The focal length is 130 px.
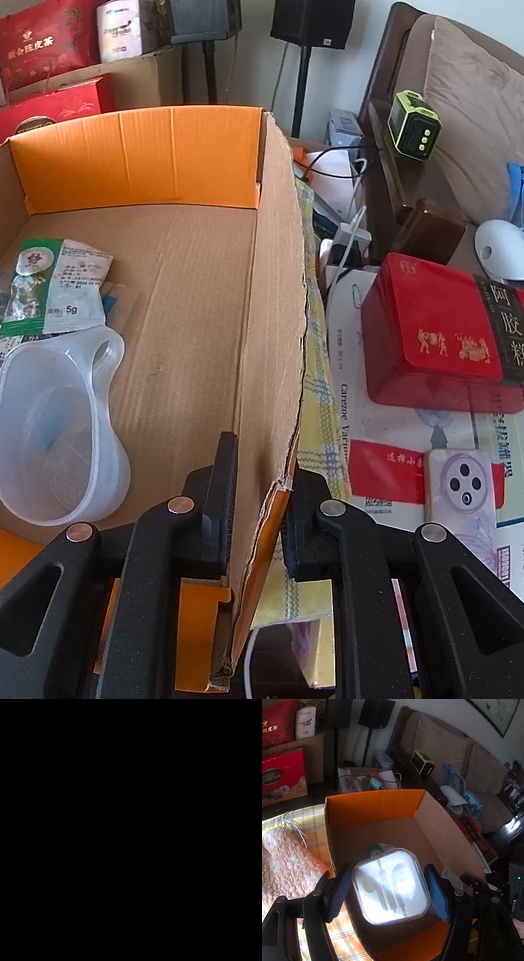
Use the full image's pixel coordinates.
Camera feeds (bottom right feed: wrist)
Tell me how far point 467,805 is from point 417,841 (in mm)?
750

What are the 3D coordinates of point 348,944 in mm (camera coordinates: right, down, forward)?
(-74, 197, 159)

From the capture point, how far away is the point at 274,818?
24.6 centimetres

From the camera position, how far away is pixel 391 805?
1.042 feet

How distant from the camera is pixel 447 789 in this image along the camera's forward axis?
822mm

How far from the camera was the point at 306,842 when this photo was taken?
0.249 meters

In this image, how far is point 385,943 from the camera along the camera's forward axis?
0.176 meters

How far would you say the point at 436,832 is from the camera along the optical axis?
33.4cm

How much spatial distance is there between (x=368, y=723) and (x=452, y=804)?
726 millimetres

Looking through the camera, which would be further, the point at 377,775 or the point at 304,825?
the point at 377,775

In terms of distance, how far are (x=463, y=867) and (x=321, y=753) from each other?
2.339ft

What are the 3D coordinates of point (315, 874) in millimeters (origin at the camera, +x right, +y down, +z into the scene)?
(-131, 75, 193)

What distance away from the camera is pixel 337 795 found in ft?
0.750

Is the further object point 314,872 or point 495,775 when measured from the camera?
point 495,775

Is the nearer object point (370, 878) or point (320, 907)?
point (320, 907)

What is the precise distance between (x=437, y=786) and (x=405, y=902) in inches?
24.44

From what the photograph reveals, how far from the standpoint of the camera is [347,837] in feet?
0.941
